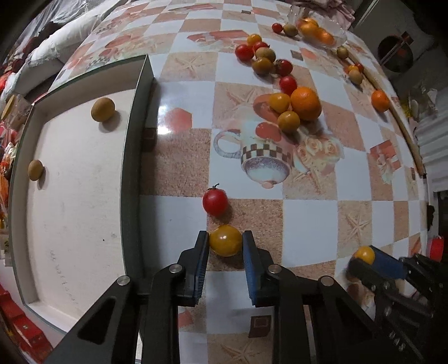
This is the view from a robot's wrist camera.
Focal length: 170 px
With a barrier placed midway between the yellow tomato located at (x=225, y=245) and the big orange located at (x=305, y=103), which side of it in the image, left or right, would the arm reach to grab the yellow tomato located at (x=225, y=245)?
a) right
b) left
b
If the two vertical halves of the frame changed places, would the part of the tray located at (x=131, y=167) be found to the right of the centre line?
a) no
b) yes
b
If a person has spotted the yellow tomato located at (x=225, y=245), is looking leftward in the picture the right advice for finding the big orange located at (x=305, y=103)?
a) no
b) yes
a
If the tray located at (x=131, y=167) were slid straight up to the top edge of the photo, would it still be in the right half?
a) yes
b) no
b
